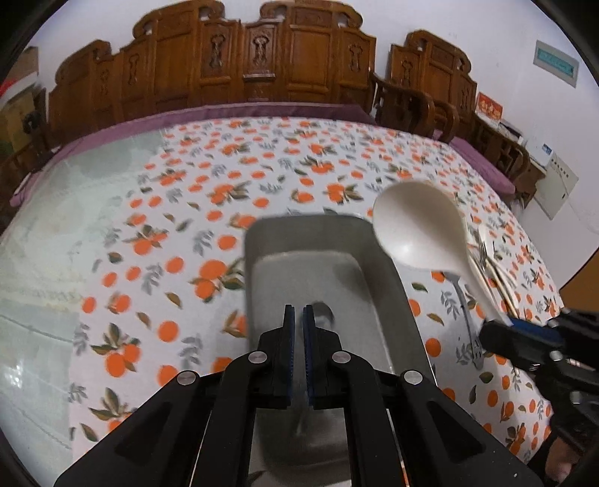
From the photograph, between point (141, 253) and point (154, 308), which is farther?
point (141, 253)

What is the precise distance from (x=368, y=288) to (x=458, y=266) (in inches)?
4.69

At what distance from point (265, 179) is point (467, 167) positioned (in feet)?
1.92

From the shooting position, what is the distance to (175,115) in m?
0.80

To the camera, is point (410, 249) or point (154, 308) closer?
point (410, 249)

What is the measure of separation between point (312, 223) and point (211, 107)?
101.8 centimetres

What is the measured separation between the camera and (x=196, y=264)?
0.733 feet

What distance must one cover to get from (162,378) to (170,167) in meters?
0.33

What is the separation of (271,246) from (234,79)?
43.09 inches

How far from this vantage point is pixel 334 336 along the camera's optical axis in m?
0.10

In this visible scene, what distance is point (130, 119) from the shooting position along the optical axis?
83.8 centimetres

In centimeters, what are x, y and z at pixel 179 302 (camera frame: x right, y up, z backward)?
(-11.4, -4.5, -19.5)

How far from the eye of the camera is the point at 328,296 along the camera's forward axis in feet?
0.70

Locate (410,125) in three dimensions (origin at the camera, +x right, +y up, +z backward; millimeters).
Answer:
(414, 479, -683)

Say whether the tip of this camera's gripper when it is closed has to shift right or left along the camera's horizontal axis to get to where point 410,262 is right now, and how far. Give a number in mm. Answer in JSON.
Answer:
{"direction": "right", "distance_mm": 68}

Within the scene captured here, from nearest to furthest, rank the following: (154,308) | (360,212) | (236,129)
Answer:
1. (154,308)
2. (360,212)
3. (236,129)

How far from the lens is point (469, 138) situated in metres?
1.08

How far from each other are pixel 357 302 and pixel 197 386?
17.6cm

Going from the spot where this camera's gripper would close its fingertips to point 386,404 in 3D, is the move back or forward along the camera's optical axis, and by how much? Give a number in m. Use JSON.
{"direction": "back", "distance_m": 0.065}

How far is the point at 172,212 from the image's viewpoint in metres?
0.27

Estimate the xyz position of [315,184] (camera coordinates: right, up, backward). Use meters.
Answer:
(0.023, 0.104, -0.328)

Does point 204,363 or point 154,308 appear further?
point 154,308

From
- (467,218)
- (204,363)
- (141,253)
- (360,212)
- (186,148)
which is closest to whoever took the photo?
(204,363)

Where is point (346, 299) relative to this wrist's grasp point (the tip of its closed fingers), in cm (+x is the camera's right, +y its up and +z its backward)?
(4.6, -0.8, -8.4)

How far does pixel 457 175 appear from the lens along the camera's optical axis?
0.44 metres

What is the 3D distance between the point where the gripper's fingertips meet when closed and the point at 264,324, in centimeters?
7.2

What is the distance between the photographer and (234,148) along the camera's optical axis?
0.38m
